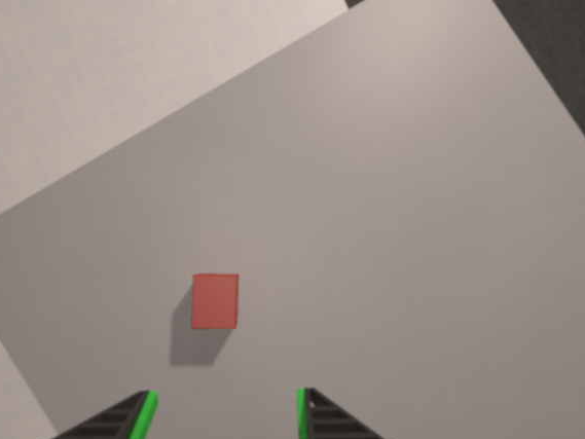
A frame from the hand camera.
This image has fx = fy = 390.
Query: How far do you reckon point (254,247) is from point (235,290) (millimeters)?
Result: About 41 mm.
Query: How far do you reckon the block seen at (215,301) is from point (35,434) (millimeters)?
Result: About 145 mm.
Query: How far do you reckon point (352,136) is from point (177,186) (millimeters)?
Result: About 127 mm.
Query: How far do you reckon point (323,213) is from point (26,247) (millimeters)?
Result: About 197 mm.
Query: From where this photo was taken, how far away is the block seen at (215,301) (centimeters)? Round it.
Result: About 23 cm.
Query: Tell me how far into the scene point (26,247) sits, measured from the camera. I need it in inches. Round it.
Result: About 10 in.
